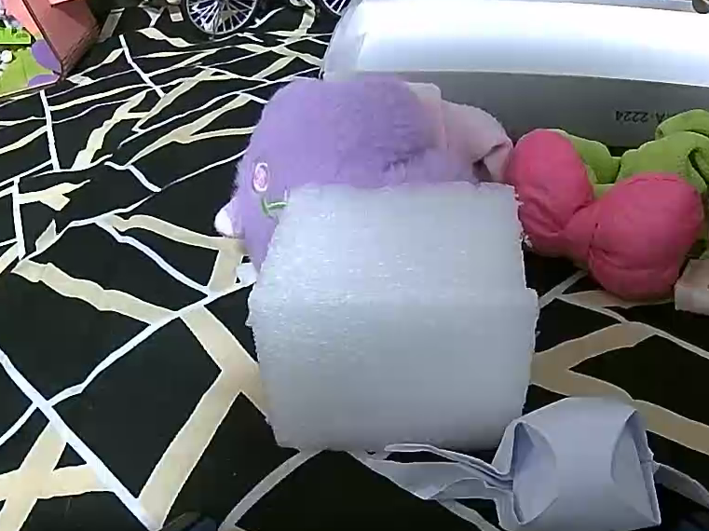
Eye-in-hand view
**Question:** After applying np.flipud to the image, which would appear lower, the purple plush toy or the pink plush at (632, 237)?
**Answer:** The purple plush toy

**Question:** If motion from the pink plush's position to the purple plush toy's position continued one more equal step, would it end up to the left or right of the purple plush toy?
**Answer:** Left

**Question:** Knock the white square foam block at (394, 308) into the pink plush: which way does the pink plush go on camera, left or right?
**Answer:** Right

